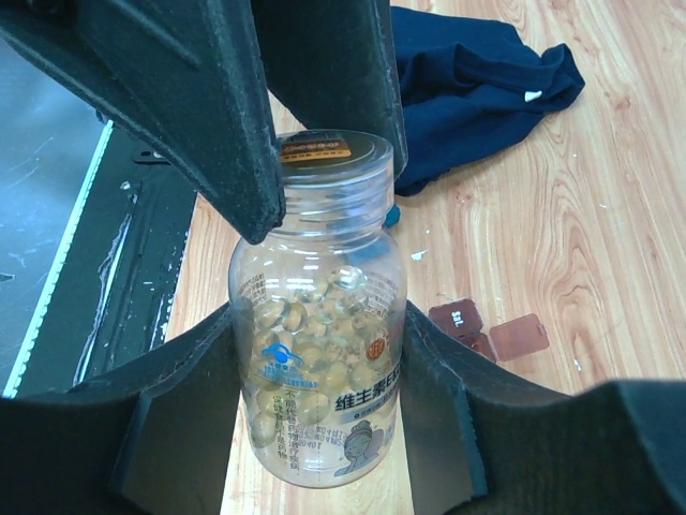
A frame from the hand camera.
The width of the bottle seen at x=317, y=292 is 1.8 in.
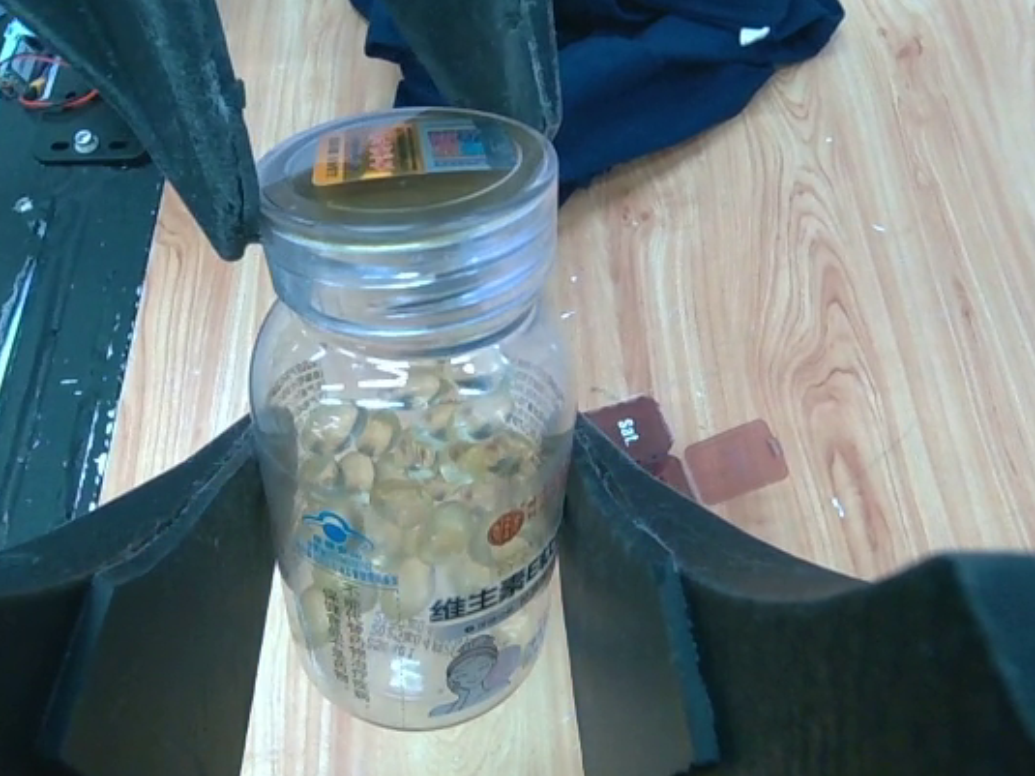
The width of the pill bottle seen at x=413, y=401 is 1.8 in.
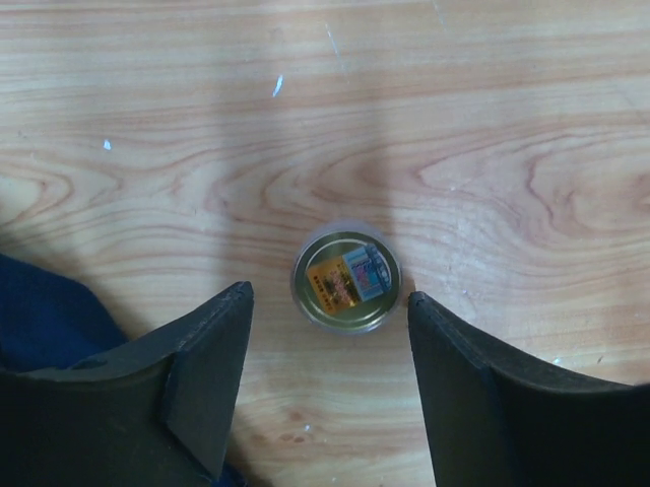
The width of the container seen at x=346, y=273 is 1.5 in.
